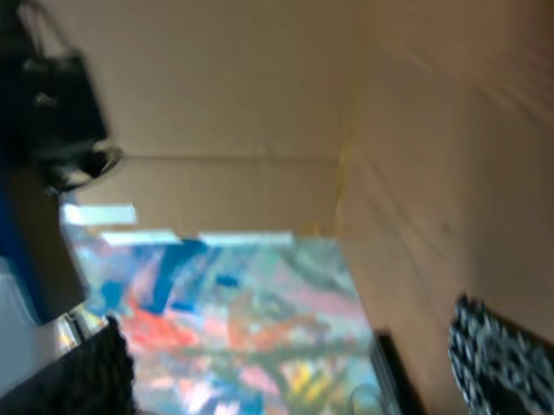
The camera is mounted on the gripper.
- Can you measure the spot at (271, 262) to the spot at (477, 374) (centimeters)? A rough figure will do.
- It's about 94 centimeters.
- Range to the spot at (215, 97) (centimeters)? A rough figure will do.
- Estimated at 75 centimeters.
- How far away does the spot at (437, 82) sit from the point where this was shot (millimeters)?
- Estimated at 449 millimeters.
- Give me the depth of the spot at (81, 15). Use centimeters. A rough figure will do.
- Maybe 66 centimeters.
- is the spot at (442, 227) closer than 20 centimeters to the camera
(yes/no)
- no
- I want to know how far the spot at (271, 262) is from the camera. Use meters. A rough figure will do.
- Approximately 1.01 meters.
